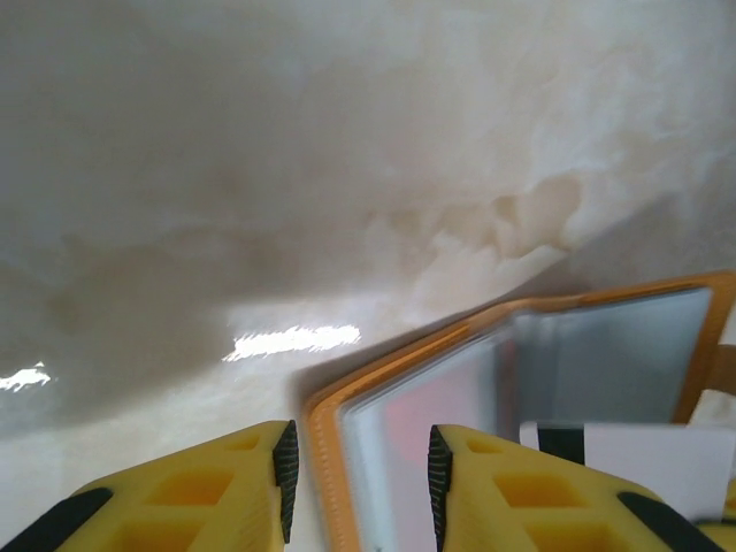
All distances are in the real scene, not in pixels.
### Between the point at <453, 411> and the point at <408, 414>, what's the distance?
That's roughly 20 mm.

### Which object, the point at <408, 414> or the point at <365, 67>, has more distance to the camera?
The point at <408, 414> is further.

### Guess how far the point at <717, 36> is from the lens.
Around 155 mm.

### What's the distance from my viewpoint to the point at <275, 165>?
That's 96 mm.

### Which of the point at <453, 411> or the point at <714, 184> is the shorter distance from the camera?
The point at <453, 411> is in front.

